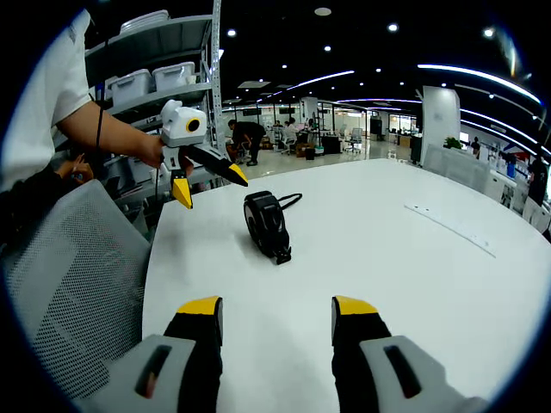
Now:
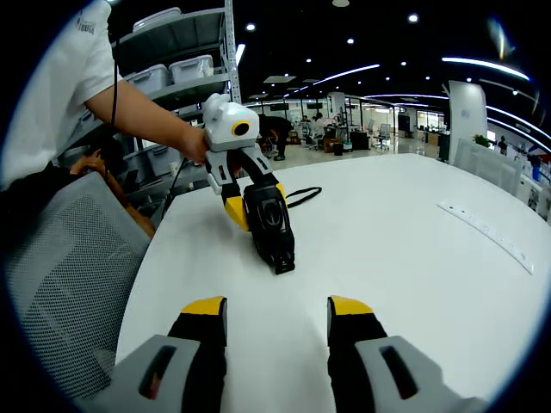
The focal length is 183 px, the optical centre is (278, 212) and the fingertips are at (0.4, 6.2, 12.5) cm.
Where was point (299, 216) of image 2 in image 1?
[288, 219]
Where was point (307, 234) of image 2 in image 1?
[294, 235]
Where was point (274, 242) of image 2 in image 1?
[273, 240]
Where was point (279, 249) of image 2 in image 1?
[278, 246]
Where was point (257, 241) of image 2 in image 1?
[259, 239]
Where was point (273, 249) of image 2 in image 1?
[272, 245]
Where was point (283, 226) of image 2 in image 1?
[280, 227]
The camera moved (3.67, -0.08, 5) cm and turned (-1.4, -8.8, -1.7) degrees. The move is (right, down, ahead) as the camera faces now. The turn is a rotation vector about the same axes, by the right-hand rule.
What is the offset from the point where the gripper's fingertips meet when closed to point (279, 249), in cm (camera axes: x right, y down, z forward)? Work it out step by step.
Match in image 1: (278, 246)
Lens distortion: small
Without the rotation = (278, 246) rotated by (1.4, 8.8, 1.7) degrees = (305, 242)
Shift in x = 305 - 279 = 26 px
Pixels from centre = 305 - 278 = 27 px
Depth = (focal length * move right - pixels from centre * move ahead) / shift = (183 * 3.67 - 27 * 5) / 26 = (671.61 - 135) / 26 = 536.61 / 26 = 20.6 cm
Right of the camera = (x - centre x) * depth / focal length = (279 - 278) * 20.6 / 183 = 0.1 cm
Down from the camera = (y - centre y) * depth / focal length = (249 - 212) * 20.6 / 183 = 4.2 cm
Offset = (right, down, depth) - fingertips = (0.1, 4.2, 20.6) - (0.4, 6.2, 12.5) = (-0.3, -2.0, 8.1) cm
Is that point where the fingertips would close? no
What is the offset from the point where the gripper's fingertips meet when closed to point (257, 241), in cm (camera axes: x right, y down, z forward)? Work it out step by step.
Match in image 1: (259, 239)
Lens distortion: small
Without the rotation = (259, 239) rotated by (1.4, 8.8, 1.7) degrees = (286, 234)
Shift in x = 286 - 257 = 29 px
Pixels from centre = 286 - 278 = 8 px
Depth = (focal length * move right - pixels from centre * move ahead) / shift = (183 * 3.67 - 8 * 5) / 29 = (671.61 - 40) / 29 = 631.61 / 29 = 21.8 cm
Right of the camera = (x - centre x) * depth / focal length = (257 - 278) * 21.8 / 183 = -2.5 cm
Down from the camera = (y - centre y) * depth / focal length = (241 - 212) * 21.8 / 183 = 3.5 cm
Offset = (right, down, depth) - fingertips = (-2.5, 3.5, 21.8) - (0.4, 6.2, 12.5) = (-2.9, -2.7, 9.3) cm
Is that point where the fingertips would close? no
